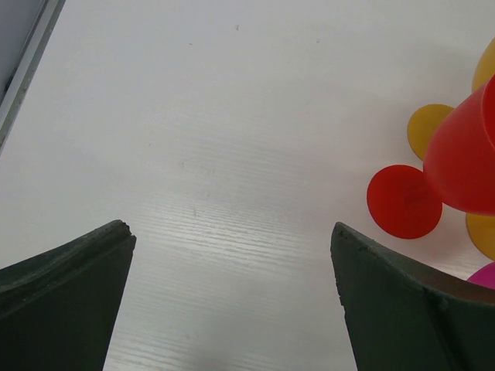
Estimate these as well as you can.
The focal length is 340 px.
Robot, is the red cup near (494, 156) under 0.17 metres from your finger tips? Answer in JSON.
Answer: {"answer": true}
